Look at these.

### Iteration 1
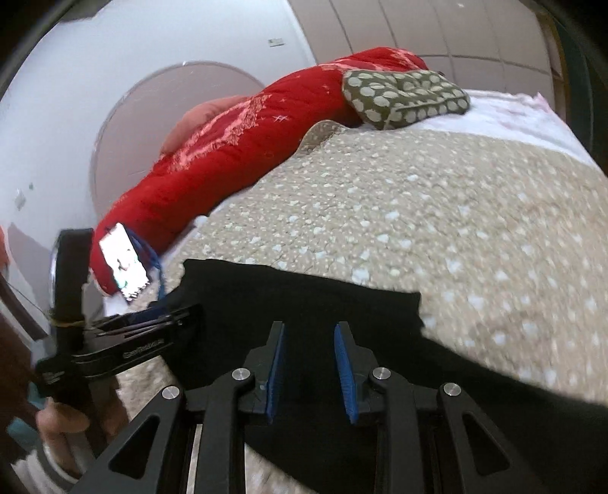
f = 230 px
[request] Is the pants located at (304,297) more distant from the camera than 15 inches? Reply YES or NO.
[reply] NO
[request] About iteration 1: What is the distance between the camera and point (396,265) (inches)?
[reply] The depth is 8.4 inches.
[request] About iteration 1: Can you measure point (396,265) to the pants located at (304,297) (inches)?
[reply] approx 3.7 inches

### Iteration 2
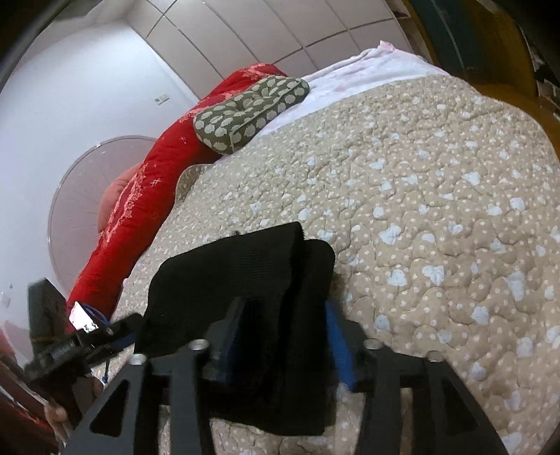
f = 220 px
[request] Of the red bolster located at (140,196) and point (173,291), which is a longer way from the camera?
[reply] The red bolster located at (140,196), it's more distant.
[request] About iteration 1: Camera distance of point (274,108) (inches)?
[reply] It's roughly 19.4 inches from the lens.
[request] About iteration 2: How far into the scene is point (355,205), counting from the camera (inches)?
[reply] Roughly 7.3 inches.
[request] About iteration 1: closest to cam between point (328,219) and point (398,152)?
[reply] Point (328,219), by the look of it.
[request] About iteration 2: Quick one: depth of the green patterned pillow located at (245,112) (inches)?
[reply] 22.2 inches.
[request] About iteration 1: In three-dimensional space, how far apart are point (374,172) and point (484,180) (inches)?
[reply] Just about 6.9 inches.
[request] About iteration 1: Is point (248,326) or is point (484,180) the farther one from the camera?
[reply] It's point (484,180).
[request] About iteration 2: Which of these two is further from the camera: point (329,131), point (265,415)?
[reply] I'd go with point (329,131).
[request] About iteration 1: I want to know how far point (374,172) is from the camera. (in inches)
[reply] Point (374,172) sits about 13.5 inches away.
